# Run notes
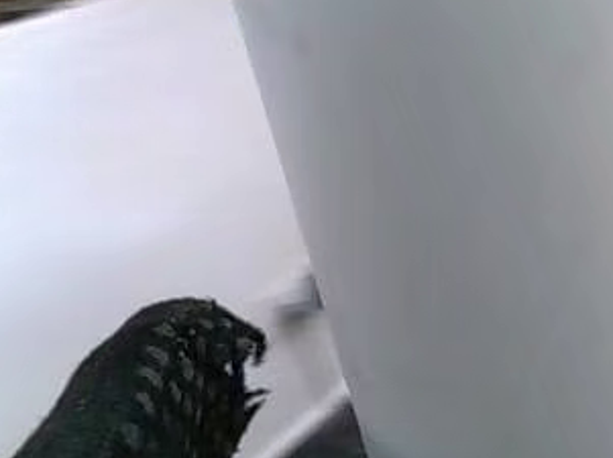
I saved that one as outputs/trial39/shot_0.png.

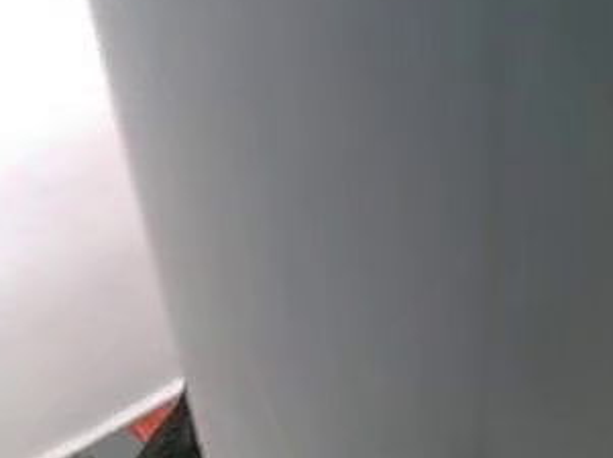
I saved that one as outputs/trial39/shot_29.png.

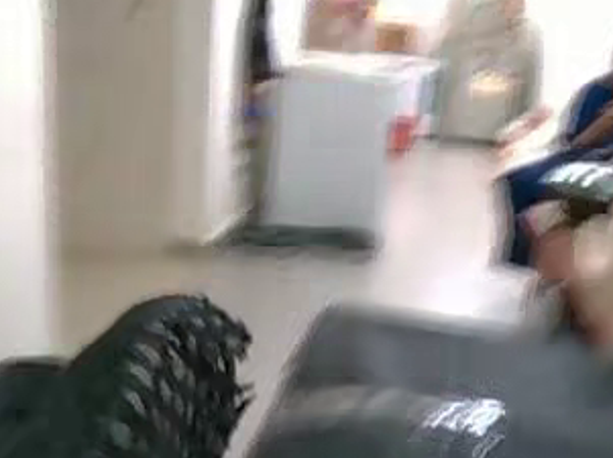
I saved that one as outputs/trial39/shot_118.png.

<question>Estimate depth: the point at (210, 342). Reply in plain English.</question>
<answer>The depth is 92 mm.</answer>
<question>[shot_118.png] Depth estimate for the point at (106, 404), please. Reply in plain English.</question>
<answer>73 mm, roughly.</answer>
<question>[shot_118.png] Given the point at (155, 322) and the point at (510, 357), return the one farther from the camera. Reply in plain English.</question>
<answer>The point at (510, 357), I'd say.</answer>
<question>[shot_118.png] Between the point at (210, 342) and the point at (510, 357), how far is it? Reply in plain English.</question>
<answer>About 851 mm apart.</answer>
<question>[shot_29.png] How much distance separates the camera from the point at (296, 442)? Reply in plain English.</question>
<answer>Maybe 60 mm.</answer>
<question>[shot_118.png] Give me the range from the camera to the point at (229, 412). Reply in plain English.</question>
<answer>I'd estimate 94 mm.</answer>
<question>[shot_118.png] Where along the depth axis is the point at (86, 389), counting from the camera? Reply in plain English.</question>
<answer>Close to 74 mm.</answer>
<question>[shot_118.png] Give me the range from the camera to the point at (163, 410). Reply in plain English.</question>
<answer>It's roughly 78 mm from the lens.</answer>
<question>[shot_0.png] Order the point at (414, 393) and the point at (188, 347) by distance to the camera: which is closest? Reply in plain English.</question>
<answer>The point at (414, 393) is nearer the lens.</answer>
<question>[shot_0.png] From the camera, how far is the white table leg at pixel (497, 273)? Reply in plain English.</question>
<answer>Approximately 60 mm.</answer>
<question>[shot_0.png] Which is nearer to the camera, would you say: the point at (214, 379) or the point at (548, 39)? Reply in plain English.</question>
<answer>The closer one is the point at (548, 39).</answer>
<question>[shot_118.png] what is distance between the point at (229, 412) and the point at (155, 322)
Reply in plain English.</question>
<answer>Roughly 15 mm in a straight line.</answer>
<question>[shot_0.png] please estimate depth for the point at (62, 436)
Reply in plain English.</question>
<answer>It's 68 mm away.</answer>
